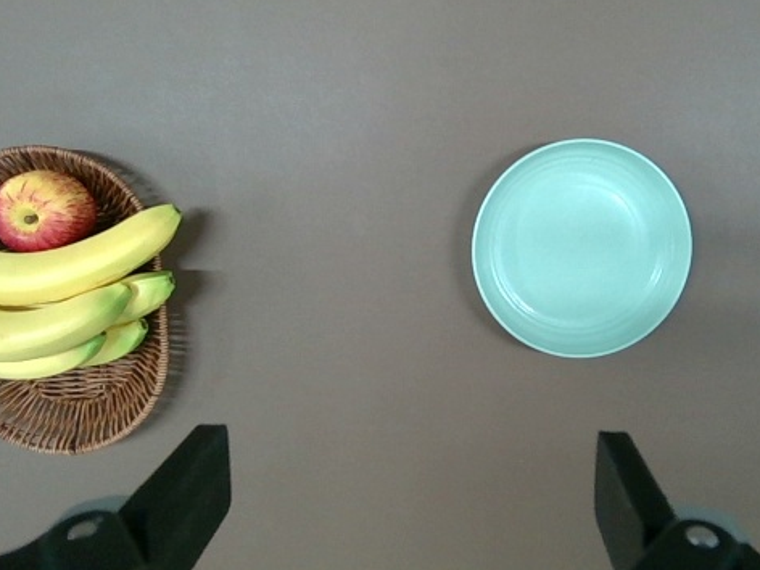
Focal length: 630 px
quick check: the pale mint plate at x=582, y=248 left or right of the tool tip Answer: right
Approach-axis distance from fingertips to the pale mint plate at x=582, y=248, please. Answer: approx. 421 millimetres
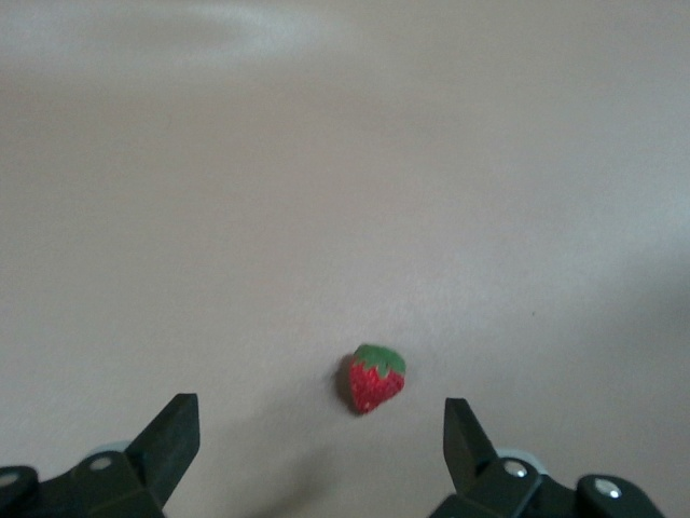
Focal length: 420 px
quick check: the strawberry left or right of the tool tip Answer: right
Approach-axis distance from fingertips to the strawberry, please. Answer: approx. 50 millimetres
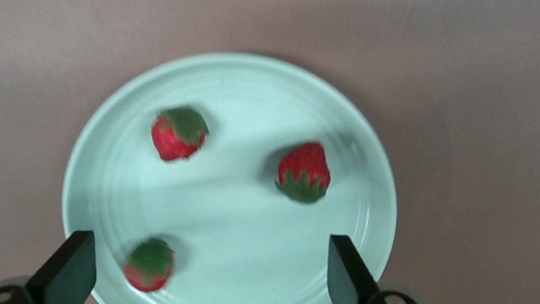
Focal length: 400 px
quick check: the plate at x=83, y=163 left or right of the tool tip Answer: left
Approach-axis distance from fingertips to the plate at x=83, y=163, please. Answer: approx. 75 millimetres
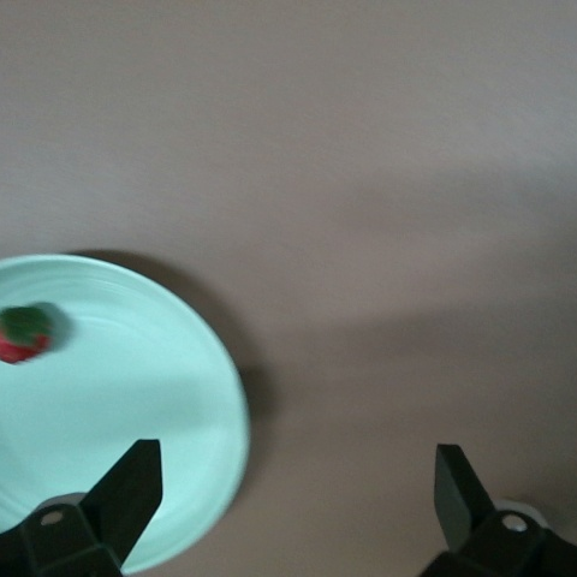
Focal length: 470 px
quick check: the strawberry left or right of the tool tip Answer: left
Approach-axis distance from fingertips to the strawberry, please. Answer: approx. 88 millimetres
